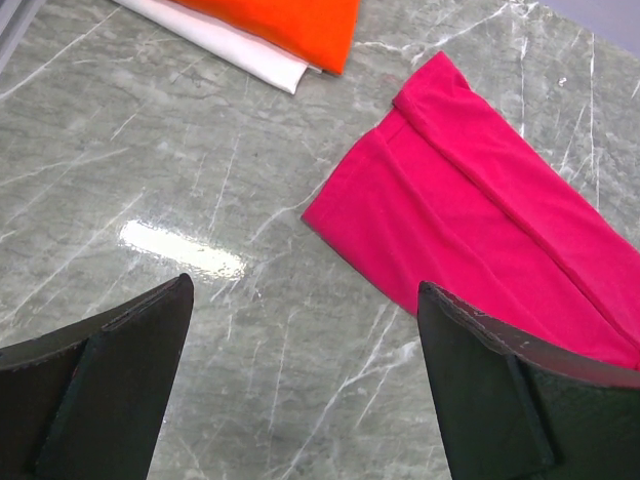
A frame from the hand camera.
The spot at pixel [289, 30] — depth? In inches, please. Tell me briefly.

Around 13.3 inches.

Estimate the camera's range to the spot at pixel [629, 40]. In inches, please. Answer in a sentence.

I'd say 19.6 inches.

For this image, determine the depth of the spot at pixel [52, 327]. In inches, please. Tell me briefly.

Roughly 11.5 inches.

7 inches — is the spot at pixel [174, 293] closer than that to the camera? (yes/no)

yes

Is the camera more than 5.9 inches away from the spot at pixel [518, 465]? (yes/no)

no

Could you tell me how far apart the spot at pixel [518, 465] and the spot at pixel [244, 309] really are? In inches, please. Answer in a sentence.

My estimate is 10.8 inches.

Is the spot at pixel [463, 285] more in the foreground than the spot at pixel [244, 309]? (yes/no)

no

